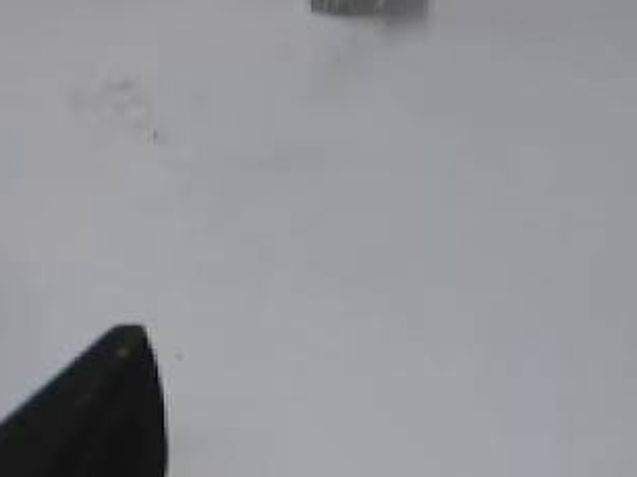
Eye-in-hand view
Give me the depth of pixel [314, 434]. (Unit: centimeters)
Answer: Approx. 37.3 cm
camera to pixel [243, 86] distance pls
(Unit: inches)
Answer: Approx. 19.6 in
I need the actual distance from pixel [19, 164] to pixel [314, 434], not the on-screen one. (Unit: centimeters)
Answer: Approx. 19.4 cm
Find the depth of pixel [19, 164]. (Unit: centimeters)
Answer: Approx. 47.2 cm
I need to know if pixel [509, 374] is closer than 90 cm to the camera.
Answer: Yes
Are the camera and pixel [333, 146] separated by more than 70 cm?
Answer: No
